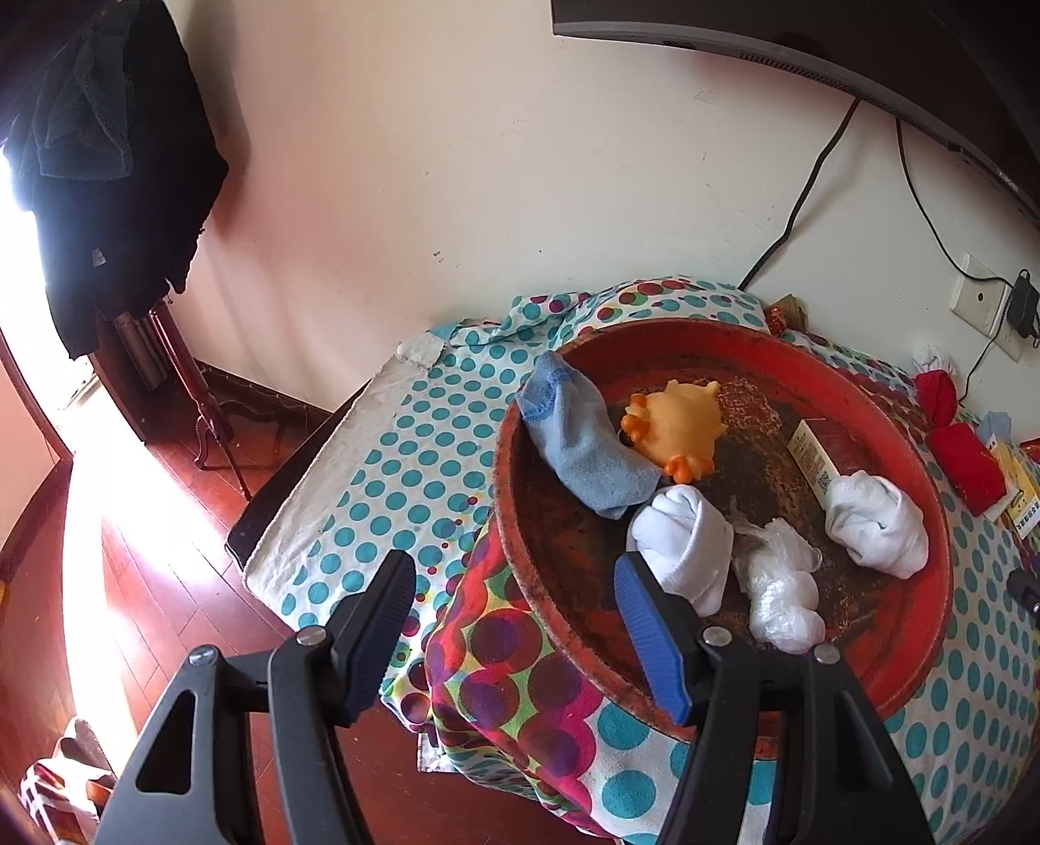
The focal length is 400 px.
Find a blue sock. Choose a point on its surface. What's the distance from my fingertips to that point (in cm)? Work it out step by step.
Where the fingertips would meet: pixel (512, 553), depth ≈ 13.1 cm
Blue sock: pixel (572, 432), depth ≈ 19.7 cm
Forward = object depth - fingertip depth = 19.7 - 13.1 = 6.6 cm
Right of the fingertips ≈ 2.9 cm
Down from the fingertips ≈ -4.3 cm
Straight-line distance = sqrt(forward^2 + right^2 + down^2) = sqrt(6.6^2 + 2.9^2 + (-4.3)^2) = 8.4 cm
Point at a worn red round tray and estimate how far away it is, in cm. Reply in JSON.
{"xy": [771, 403], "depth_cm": 28.8}
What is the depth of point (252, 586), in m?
0.348
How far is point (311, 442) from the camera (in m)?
0.494
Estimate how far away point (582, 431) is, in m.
0.195
